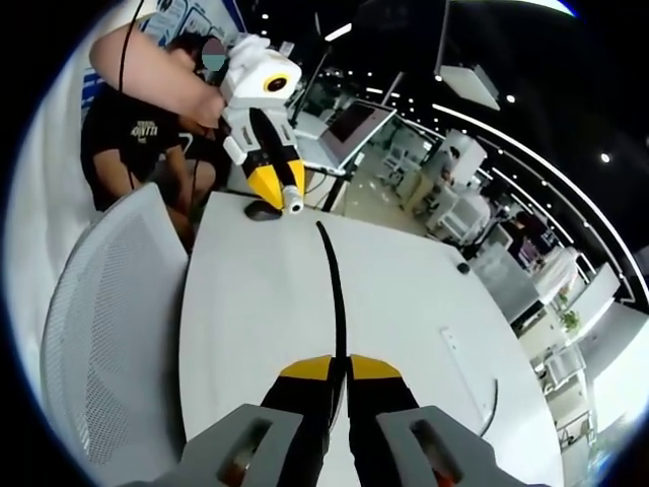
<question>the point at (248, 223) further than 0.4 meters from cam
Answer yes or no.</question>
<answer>yes</answer>
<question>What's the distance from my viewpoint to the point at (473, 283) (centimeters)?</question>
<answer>~84.7 centimeters</answer>
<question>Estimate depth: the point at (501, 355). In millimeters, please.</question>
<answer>~526 millimeters</answer>
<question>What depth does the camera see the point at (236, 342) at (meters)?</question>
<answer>~0.276 meters</answer>
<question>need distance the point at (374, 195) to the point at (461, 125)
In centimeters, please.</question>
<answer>~373.0 centimeters</answer>
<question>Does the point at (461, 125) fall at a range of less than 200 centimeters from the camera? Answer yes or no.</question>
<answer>no</answer>
